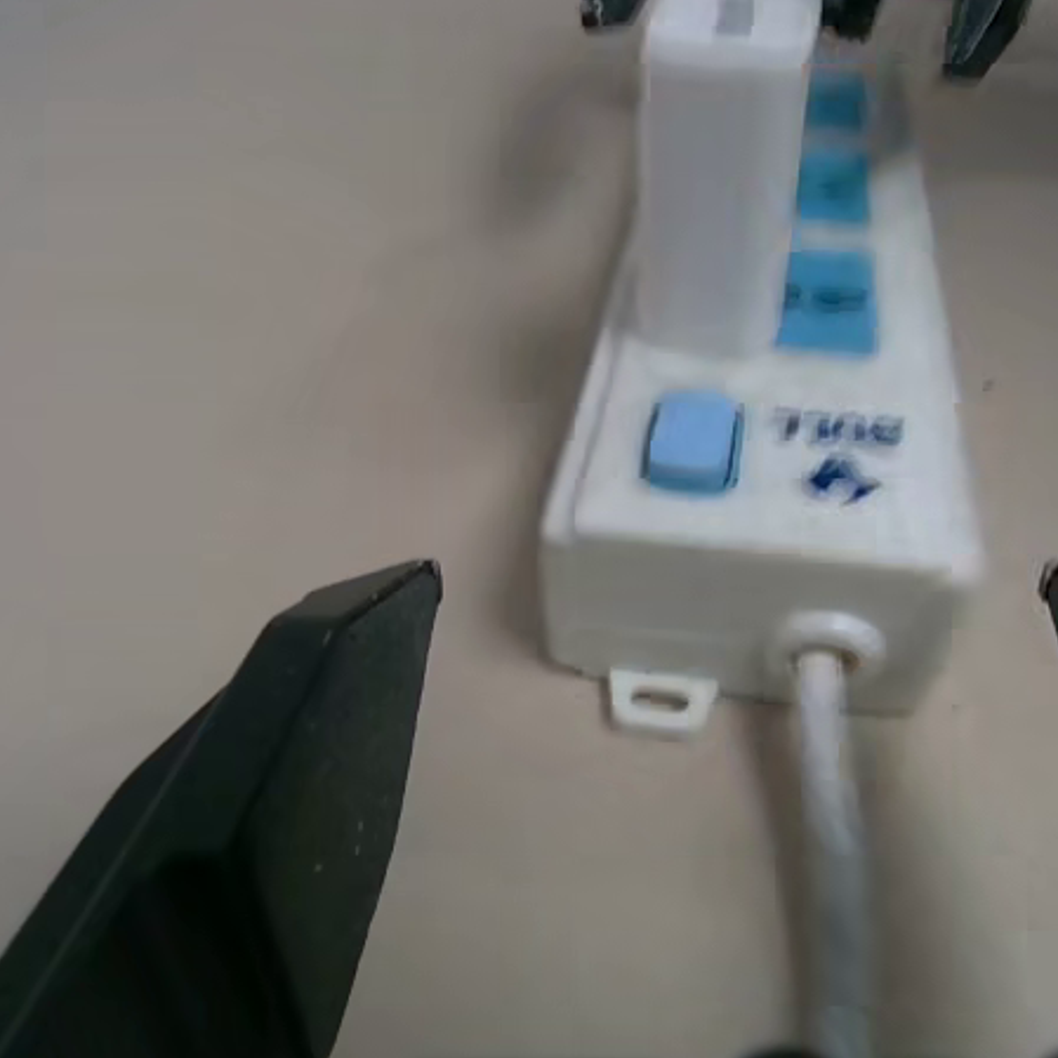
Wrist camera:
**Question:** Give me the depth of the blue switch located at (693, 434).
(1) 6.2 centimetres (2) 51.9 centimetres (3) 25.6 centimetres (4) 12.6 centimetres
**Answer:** (4)

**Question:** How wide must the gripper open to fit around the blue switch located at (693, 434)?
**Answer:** 1.2 centimetres.

